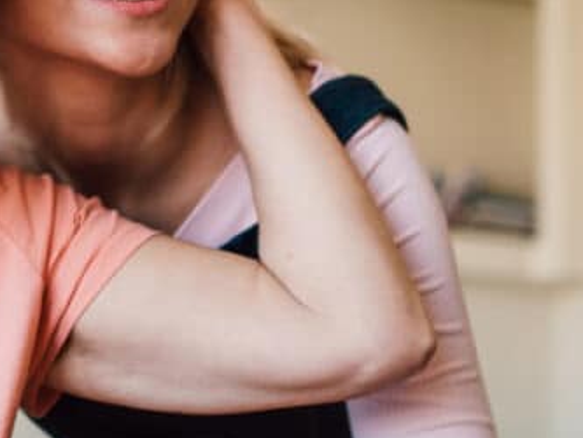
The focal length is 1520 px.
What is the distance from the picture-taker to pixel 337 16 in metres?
5.50

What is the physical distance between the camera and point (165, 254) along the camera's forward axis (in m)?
1.28

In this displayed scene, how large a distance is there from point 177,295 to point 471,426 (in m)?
0.30

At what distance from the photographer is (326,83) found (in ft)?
4.83

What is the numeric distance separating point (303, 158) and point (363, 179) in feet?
0.27

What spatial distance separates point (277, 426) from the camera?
1439mm

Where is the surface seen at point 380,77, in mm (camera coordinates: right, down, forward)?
(320, -512, 5593)

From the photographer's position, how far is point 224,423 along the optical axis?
143 centimetres

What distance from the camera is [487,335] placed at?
18.1 ft

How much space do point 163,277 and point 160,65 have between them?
0.23m

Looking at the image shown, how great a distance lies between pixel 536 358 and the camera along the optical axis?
223 inches

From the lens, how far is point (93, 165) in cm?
153

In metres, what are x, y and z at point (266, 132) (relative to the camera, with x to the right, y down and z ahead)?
(-0.02, -0.08, 1.33)

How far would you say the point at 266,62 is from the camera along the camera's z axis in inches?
54.9

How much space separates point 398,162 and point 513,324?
14.0 feet

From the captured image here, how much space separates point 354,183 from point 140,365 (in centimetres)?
24

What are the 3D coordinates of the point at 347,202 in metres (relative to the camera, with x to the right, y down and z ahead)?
(0.05, -0.01, 1.28)
